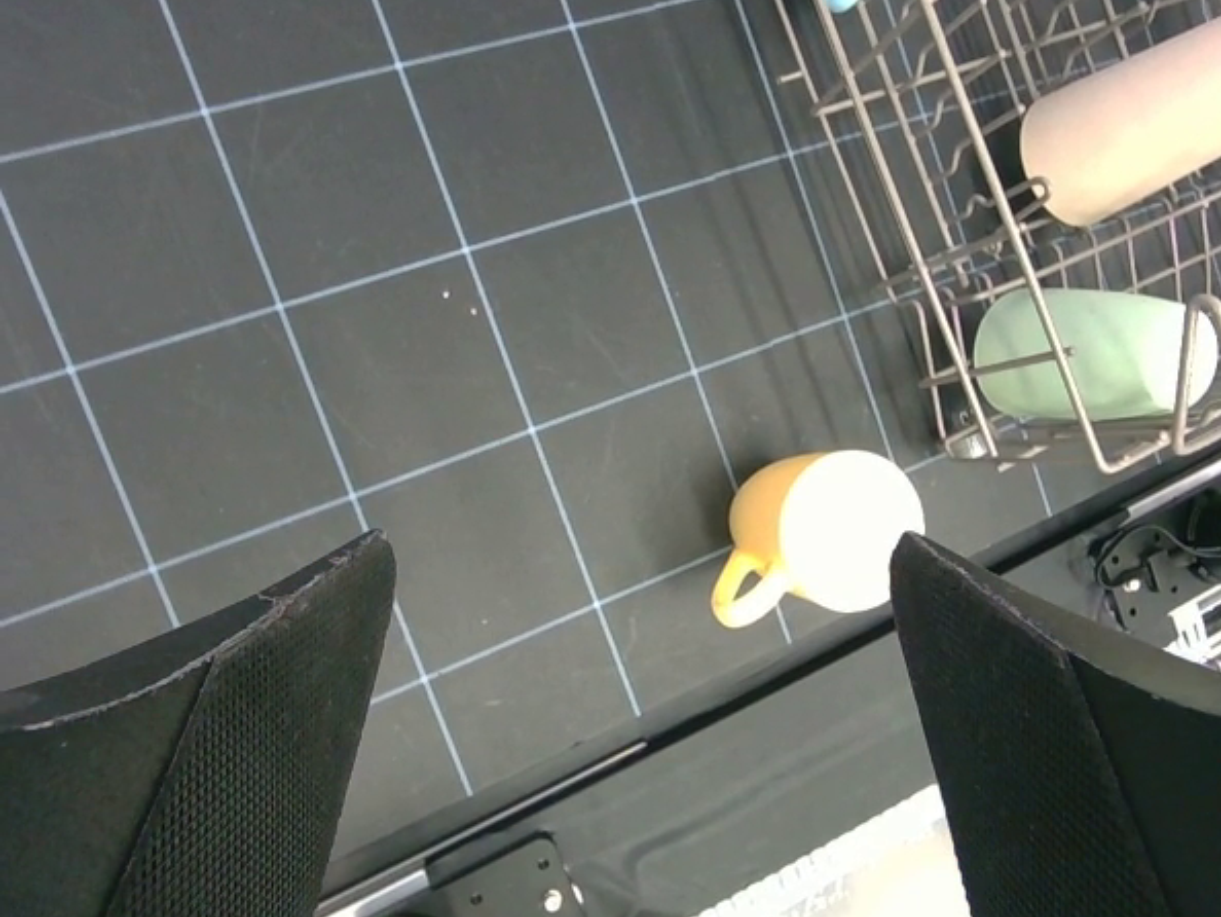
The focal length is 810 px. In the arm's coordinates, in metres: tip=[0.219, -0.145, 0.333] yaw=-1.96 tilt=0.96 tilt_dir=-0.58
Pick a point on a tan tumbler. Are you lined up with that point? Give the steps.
Tan tumbler: pixel (1121, 132)
Spot straight below the gripper: (502, 519)
Gap right in the image ≈ 0.328 m
Gap up in the image ≈ 0.213 m
Image right, in the arm's axes = (cos(yaw), sin(yaw)) = (cos(-1.96), sin(-1.96)) = (-0.379, -0.925)
Image up, in the arm's axes = (-sin(yaw), cos(yaw)) = (0.925, -0.379)
Move = gap right × image right + gap up × image up = 0.328 × (-0.379, -0.925) + 0.213 × (0.925, -0.379) = (0.073, -0.384) m
New position = tip + move = (0.219, -0.145) + (0.073, -0.384) = (0.292, -0.529) m
Distance to move = √(0.073² + (-0.384)²) = 0.391 m
Lined up (within 0.02 m)? 0.391 ≥ 0.02, so no
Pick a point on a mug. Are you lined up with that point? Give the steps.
Mug: pixel (819, 521)
Spot straight below the gripper: (502, 519)
Gap right in the image ≈ 0.146 m
Gap up in the image ≈ -0.001 m
Image right, in the arm's axes = (cos(yaw), sin(yaw)) = (cos(-1.96), sin(-1.96)) = (-0.379, -0.925)
Image up, in the arm's axes = (-sin(yaw), cos(yaw)) = (0.925, -0.379)
Move = gap right × image right + gap up × image up = 0.146 × (-0.379, -0.925) + (-0.001) × (0.925, -0.379) = (-0.056, -0.135) m
New position = tip + move = (0.219, -0.145) + (-0.056, -0.135) = (0.163, -0.280) m
Distance to move = √((-0.056)² + (-0.135)²) = 0.146 m
Lined up (within 0.02 m)? 0.146 ≥ 0.02, so no
